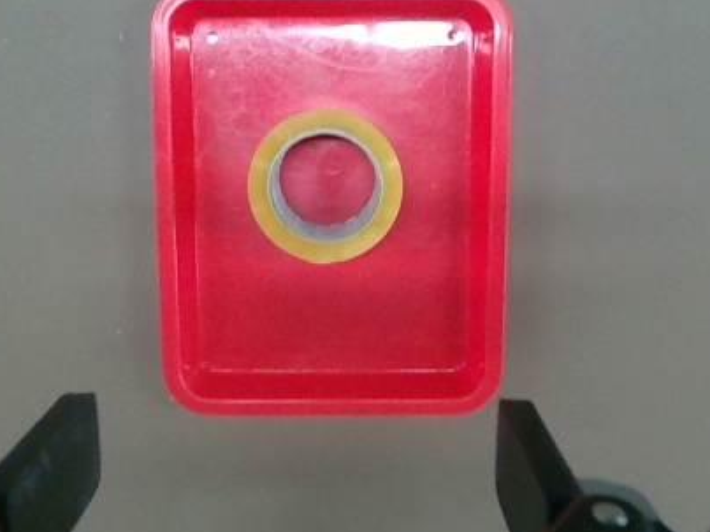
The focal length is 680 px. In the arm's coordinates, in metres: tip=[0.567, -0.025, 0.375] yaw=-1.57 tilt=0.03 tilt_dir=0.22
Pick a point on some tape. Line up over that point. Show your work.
Tape: at (315, 243)
Where the gripper would land: (333, 201)
Offset right in the picture ≈ -0.013 m
Offset up in the picture ≈ -0.024 m
Picture right, in the arm's axes = (cos(yaw), sin(yaw)) = (cos(-1.57), sin(-1.57)) = (0.001, -1.000)
Picture up, in the arm's axes = (-sin(yaw), cos(yaw)) = (1.000, 0.001)
Move = offset right * picture right + offset up * picture up = -0.013 * (0.001, -1.000) + (-0.024) * (1.000, 0.001) = (-0.024, 0.013) m
Goal = tip + move = (0.567, -0.025) + (-0.024, 0.013) = (0.543, -0.012) m
Distance to move = sqrt((-0.024)^2 + 0.013^2) = 0.027 m
Lined up to begin with (within 0.02 m)? 0.027 >= 0.02, so no
